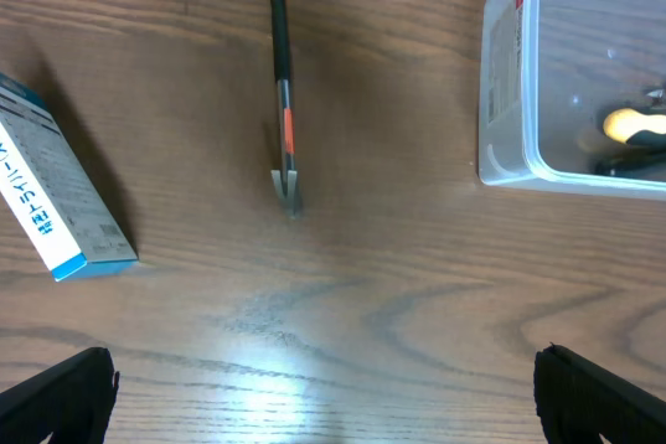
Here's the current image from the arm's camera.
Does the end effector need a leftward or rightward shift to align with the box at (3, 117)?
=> Left.
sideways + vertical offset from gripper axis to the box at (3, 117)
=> Left: 198 mm, up: 25 mm.
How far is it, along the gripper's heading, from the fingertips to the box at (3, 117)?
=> 168 mm.
